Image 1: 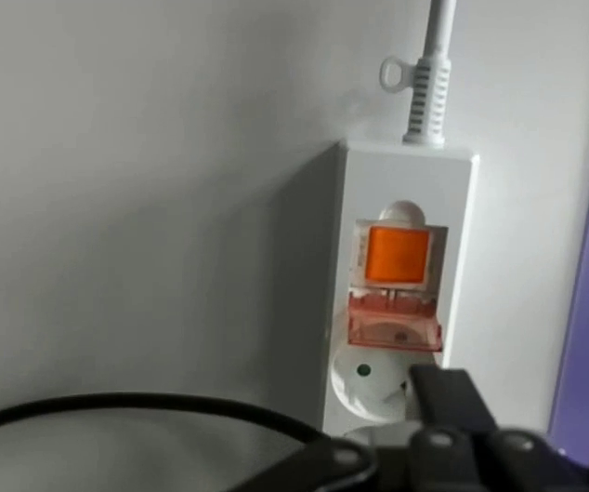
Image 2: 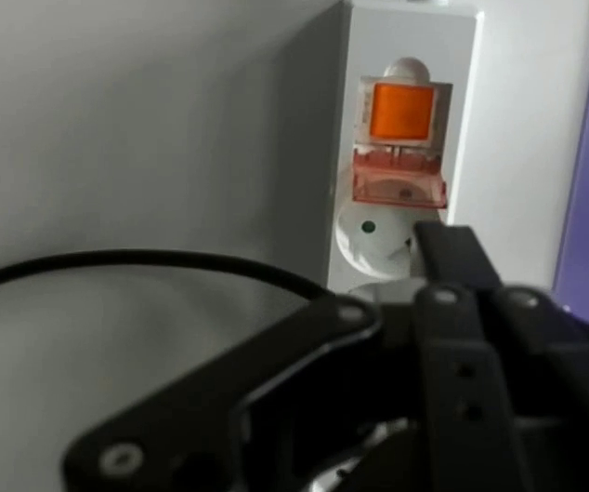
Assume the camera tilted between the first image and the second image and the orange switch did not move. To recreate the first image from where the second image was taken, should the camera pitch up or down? up
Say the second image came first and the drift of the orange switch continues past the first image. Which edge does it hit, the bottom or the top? the bottom
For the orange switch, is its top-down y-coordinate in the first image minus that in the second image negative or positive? positive
